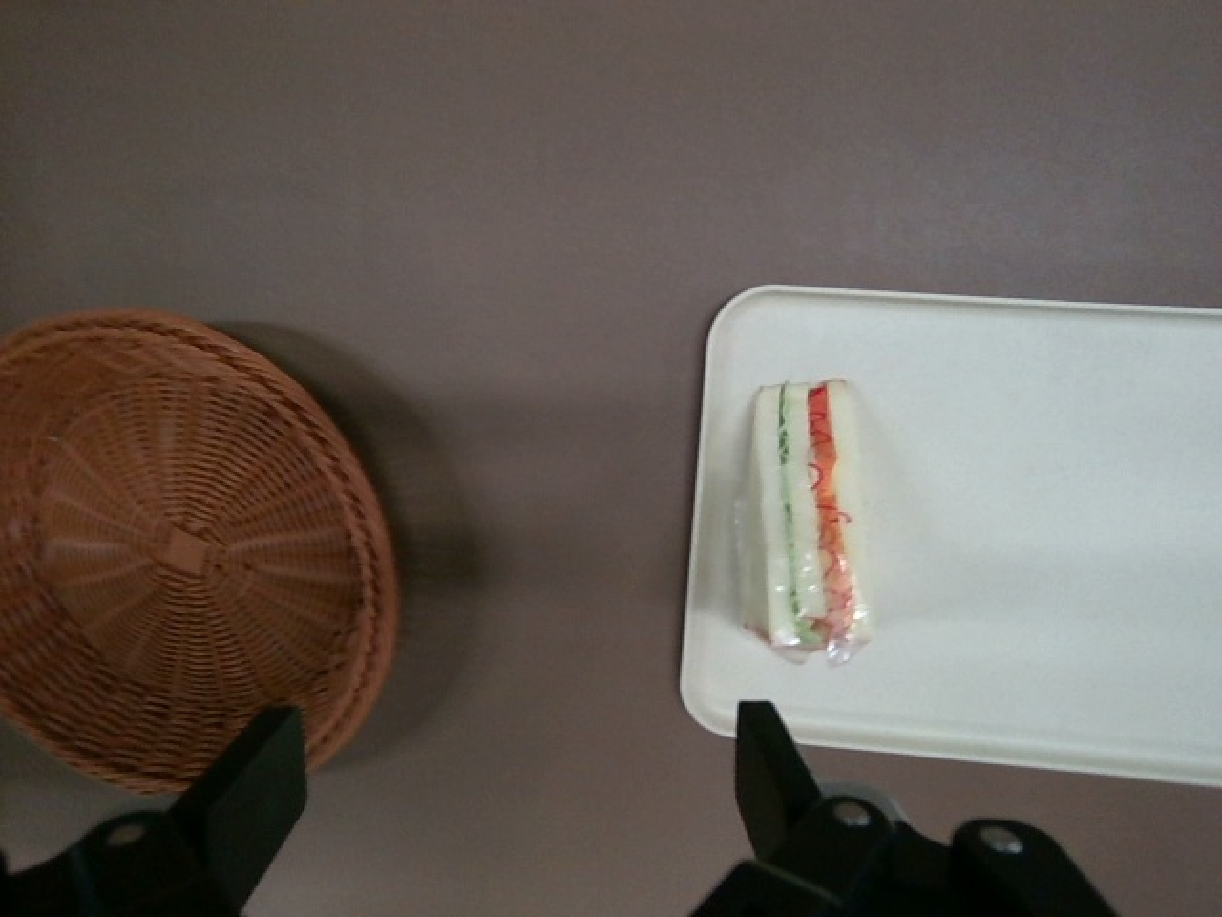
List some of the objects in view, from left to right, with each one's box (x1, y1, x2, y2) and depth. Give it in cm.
1. brown wicker basket: [0, 311, 397, 793], 45.6 cm
2. white tray: [682, 287, 1222, 785], 40.8 cm
3. wrapped sandwich: [737, 380, 869, 663], 38.7 cm

